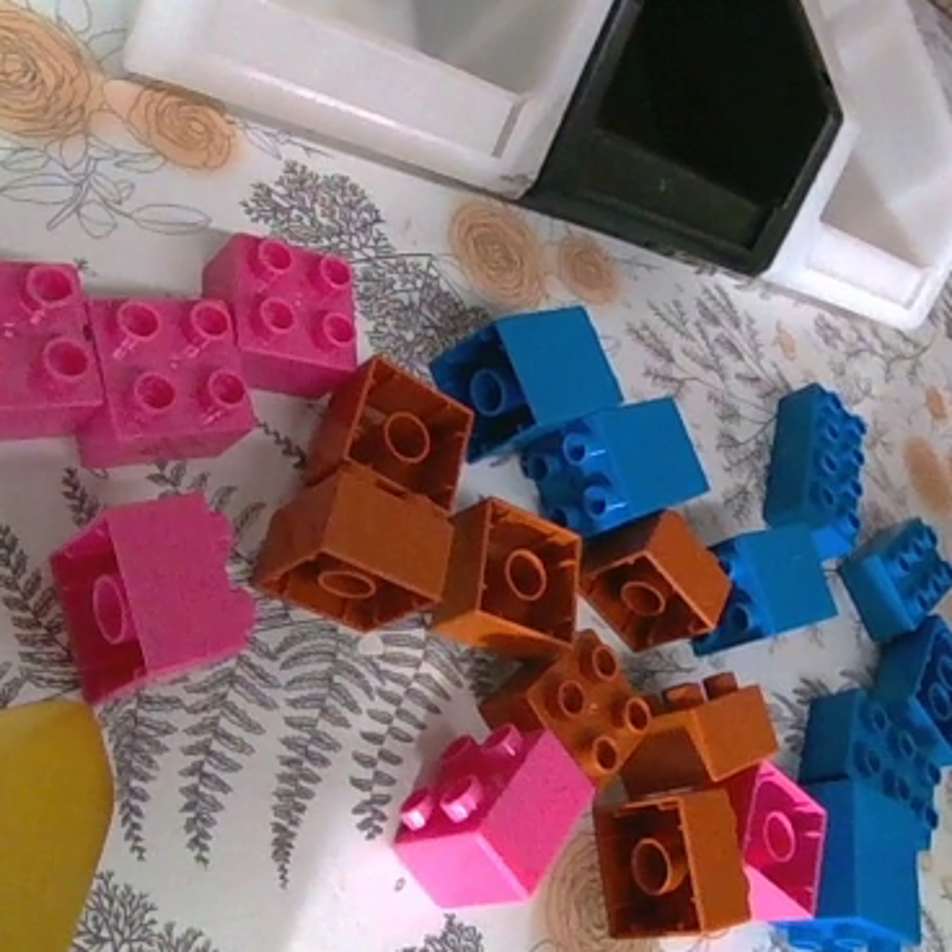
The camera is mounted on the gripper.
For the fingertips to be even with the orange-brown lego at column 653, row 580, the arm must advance 6.3 inches.
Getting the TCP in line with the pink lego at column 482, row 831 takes 0.8 inches to the left and 4.0 inches down.
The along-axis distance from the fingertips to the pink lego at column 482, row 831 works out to 2.9 inches.
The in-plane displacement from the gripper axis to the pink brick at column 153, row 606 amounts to 3.0 inches to the left and 1.7 inches down.
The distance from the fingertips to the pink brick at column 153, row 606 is 4.5 inches.
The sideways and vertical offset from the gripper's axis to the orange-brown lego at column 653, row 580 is 0.8 inches to the right and 4.1 inches down.
